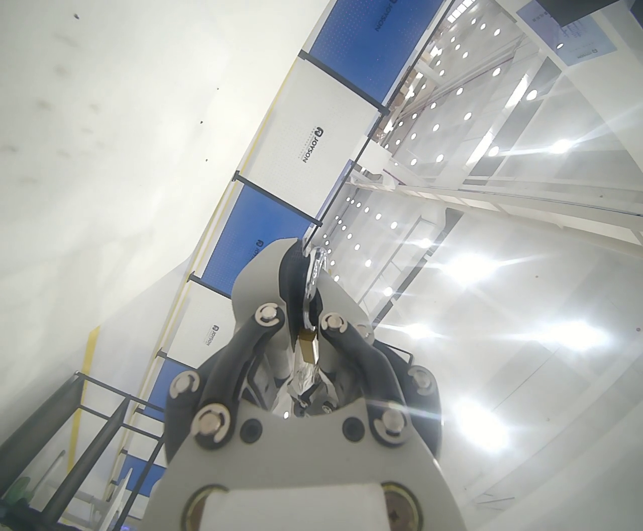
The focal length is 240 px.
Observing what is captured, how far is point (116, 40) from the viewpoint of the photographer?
0.364ft

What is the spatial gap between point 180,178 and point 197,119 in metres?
0.07

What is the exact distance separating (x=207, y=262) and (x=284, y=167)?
66.03 inches

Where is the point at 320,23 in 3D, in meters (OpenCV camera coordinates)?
(0.090, -2.435, 2.269)

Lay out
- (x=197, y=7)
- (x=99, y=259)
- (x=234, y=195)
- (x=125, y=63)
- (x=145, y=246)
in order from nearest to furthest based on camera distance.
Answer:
1. (x=125, y=63)
2. (x=197, y=7)
3. (x=99, y=259)
4. (x=145, y=246)
5. (x=234, y=195)

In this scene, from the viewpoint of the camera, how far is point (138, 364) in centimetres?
315.4

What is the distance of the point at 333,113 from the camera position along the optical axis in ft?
8.41

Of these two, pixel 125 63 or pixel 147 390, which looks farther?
pixel 147 390

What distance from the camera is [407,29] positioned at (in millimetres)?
2279

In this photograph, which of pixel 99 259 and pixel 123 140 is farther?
pixel 99 259

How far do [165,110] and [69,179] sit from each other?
0.09 metres

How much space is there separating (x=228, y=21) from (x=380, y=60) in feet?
9.91

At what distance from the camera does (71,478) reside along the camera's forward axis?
1.30 metres

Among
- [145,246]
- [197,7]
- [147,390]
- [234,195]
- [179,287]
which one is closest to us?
[197,7]

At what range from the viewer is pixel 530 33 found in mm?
2275

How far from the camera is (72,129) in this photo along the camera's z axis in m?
0.12

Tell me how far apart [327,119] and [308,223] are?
3.864 ft

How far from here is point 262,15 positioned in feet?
0.75

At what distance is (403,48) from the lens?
7.677ft

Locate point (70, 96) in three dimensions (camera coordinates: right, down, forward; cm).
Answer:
(-12.0, -8.4, 10.6)

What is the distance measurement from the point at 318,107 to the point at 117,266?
286.8 centimetres

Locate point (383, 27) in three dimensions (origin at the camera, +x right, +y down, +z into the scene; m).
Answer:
(0.722, -2.410, 2.272)
